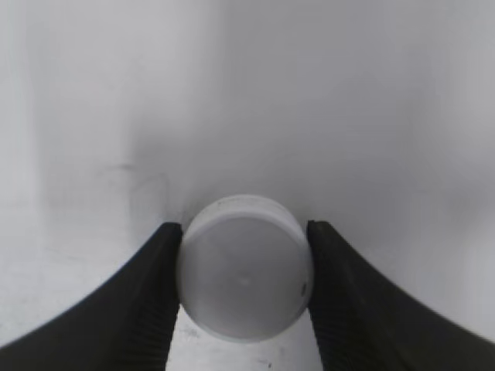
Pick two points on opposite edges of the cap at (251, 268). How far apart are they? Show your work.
Actual size ≈ 3.7 cm
Edges: (177, 268), (312, 268)
Size in pixels = 312 − 177 = 135 px
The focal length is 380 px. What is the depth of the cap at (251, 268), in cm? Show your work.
Depth = focal length × actual size ÷ size in pixels = 380 × 3.7 ÷ 135 = 10.4 cm
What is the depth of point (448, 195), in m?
0.121
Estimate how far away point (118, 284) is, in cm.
8.3
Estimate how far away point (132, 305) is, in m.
0.075
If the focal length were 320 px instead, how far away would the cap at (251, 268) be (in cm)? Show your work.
Depth = focal length × actual size ÷ size in pixels = 320 × 3.7 ÷ 135 = 8.8 cm
